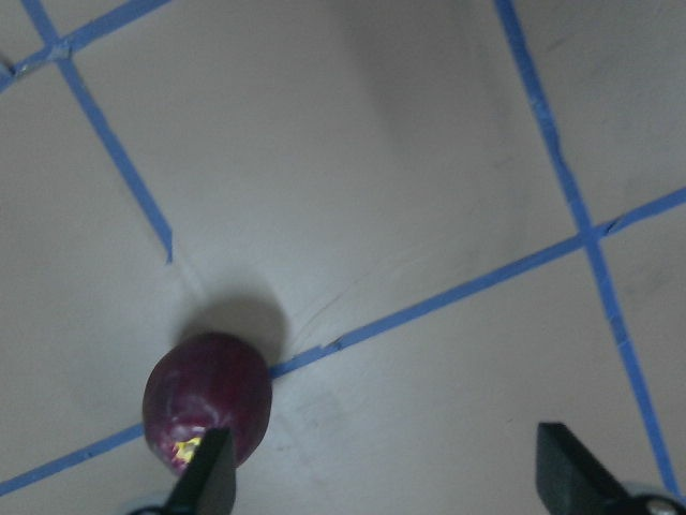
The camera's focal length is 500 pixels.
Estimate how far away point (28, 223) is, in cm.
30.9
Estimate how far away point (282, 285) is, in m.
0.32
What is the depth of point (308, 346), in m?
0.34
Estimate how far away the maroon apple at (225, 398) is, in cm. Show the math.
Actual size ≈ 7.3 cm
Endpoints: (142, 411), (271, 391)
Size in pixels = sqrt((271 - 142)^2 + (411 - 391)^2) = 131 px
Distance from the camera = focal length * actual size / size in pixels = 500 * 7.3 / 131 = 27.9 cm
